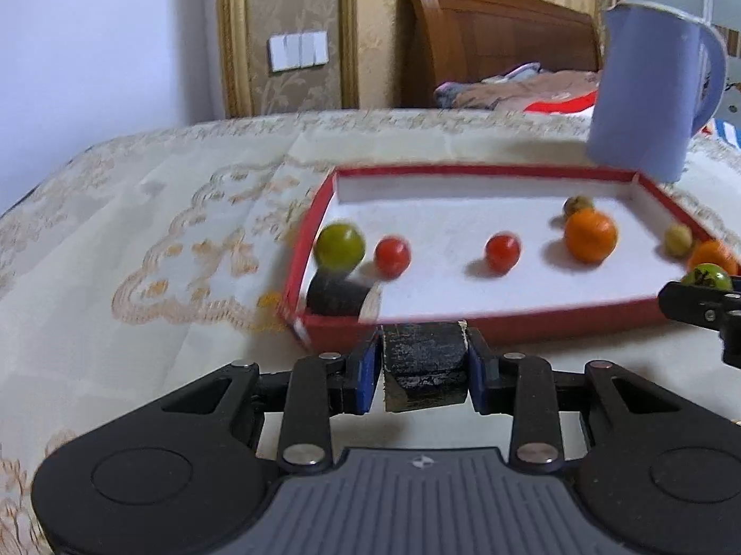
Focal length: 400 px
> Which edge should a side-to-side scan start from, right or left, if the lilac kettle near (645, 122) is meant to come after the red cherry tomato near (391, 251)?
left
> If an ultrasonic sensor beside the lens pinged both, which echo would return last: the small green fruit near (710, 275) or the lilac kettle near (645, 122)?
the lilac kettle
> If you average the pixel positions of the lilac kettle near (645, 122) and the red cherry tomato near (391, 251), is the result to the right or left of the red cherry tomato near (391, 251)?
right
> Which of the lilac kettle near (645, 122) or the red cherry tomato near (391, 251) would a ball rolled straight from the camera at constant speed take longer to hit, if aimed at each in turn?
the lilac kettle
